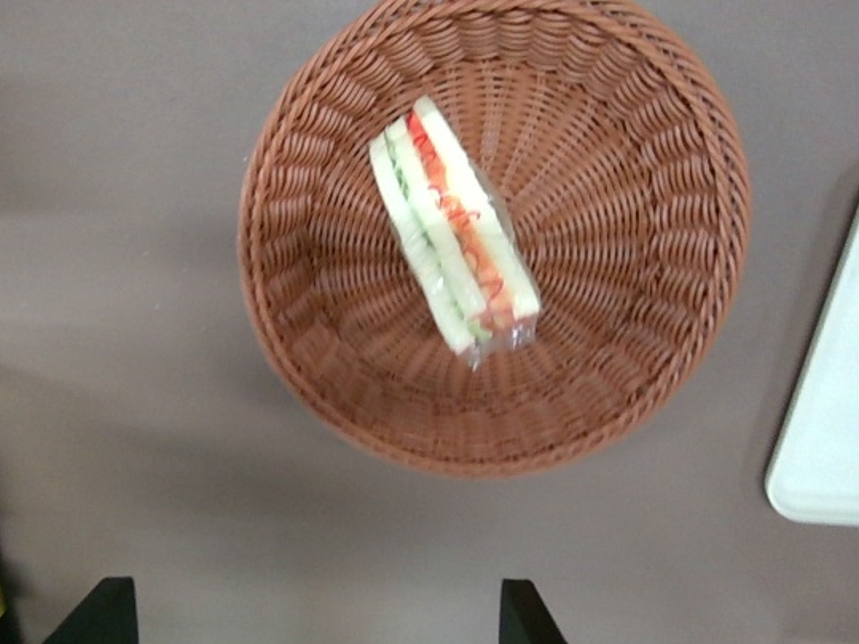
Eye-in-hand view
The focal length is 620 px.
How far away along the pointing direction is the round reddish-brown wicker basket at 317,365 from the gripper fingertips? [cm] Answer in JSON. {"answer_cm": 26.2}
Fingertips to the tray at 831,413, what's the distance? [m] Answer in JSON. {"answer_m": 0.438}
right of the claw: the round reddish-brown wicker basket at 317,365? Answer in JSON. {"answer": false}
